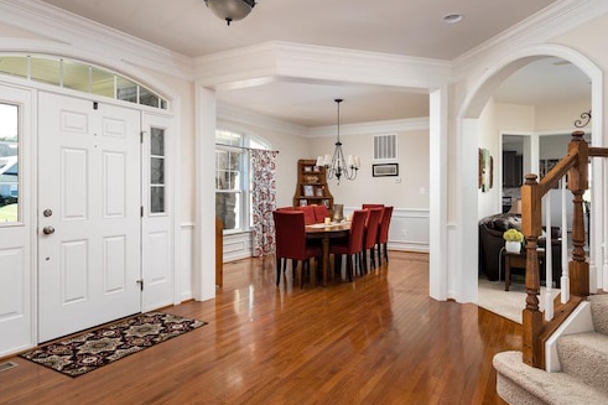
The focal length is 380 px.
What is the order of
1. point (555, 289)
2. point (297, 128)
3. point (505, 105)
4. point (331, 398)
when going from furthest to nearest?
point (297, 128) → point (505, 105) → point (555, 289) → point (331, 398)

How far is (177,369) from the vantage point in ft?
9.15

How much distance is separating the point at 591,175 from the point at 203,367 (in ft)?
9.60

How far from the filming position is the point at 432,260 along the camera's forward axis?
436 cm

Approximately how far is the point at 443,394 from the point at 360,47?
3095 mm

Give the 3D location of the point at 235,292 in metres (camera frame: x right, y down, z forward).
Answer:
(-0.80, 1.08, 4.77)

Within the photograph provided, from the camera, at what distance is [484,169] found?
5.58 m

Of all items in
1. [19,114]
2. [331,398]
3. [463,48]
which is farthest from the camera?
[463,48]

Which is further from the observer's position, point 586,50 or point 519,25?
point 519,25

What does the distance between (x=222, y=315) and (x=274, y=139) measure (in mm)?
4543

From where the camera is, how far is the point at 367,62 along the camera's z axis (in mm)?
3952

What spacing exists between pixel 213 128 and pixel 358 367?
9.85 ft

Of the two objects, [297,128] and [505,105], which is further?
[297,128]

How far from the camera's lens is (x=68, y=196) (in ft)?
11.2

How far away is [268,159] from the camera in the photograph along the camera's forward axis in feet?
24.7

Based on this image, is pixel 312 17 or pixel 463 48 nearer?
pixel 312 17

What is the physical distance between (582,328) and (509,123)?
503cm

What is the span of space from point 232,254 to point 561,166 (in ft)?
18.5

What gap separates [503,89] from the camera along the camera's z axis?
5.39 metres

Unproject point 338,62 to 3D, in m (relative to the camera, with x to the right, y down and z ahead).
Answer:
(0.37, -1.45, 3.89)

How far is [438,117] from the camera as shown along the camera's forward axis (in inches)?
164

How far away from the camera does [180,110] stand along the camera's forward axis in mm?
4260

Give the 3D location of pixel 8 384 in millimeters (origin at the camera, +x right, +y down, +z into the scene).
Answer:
(-1872, 1150, 2663)
